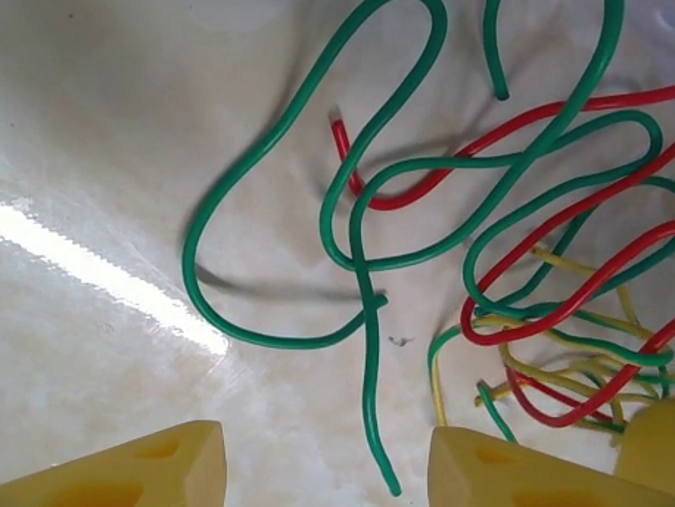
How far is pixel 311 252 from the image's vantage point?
154 mm

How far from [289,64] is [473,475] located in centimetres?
9.0

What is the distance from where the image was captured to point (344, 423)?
7.72 inches

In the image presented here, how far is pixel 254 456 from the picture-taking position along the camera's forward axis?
0.187 meters

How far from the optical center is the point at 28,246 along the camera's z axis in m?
0.123

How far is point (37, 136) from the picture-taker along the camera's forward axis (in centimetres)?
11.2

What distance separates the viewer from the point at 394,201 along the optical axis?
0.154 metres

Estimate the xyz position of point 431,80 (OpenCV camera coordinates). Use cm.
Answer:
(2.3, -4.2, 14.1)

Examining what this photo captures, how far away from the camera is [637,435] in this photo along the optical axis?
0.148 m

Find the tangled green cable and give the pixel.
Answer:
(370, 398)

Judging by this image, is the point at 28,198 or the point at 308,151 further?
the point at 308,151

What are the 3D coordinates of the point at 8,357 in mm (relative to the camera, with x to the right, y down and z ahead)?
(-78, 24, 134)

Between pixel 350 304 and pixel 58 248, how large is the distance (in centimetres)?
8.0

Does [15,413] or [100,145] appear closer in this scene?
[100,145]

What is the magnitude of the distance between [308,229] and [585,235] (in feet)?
0.332

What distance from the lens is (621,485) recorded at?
0.073m

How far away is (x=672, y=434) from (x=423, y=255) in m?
0.074

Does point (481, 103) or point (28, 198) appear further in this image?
point (481, 103)
